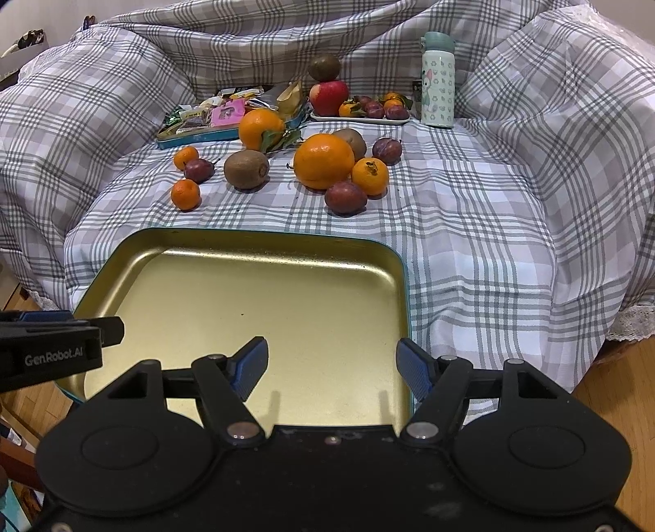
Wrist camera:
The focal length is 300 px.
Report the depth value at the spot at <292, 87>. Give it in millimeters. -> about 519 mm
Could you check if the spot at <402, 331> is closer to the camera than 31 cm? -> yes
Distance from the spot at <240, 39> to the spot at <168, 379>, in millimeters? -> about 662 mm
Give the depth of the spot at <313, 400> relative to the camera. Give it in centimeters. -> about 21.2 cm
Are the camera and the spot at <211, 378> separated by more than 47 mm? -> yes
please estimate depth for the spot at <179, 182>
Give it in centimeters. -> about 33.3 cm
